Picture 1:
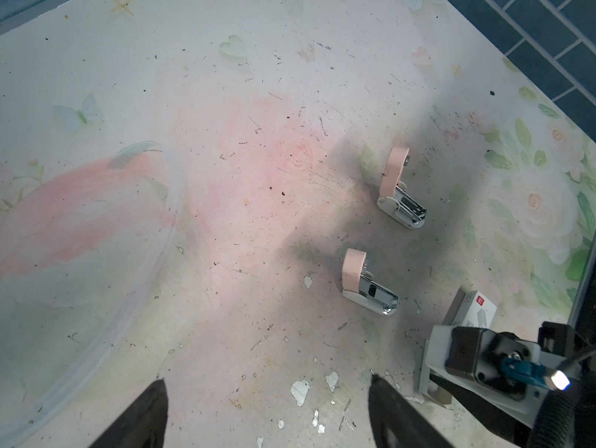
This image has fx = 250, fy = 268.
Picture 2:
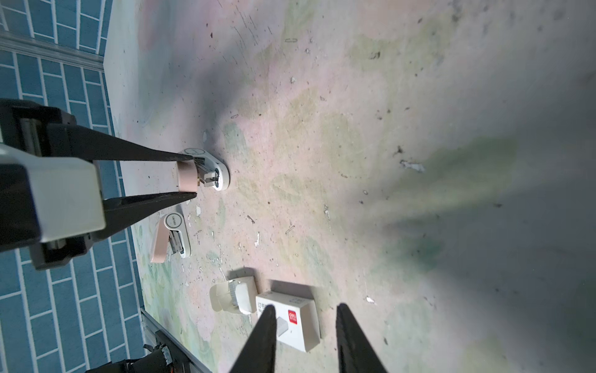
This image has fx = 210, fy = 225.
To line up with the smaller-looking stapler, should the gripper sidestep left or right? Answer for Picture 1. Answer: Right.
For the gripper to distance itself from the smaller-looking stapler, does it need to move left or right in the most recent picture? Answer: Right.
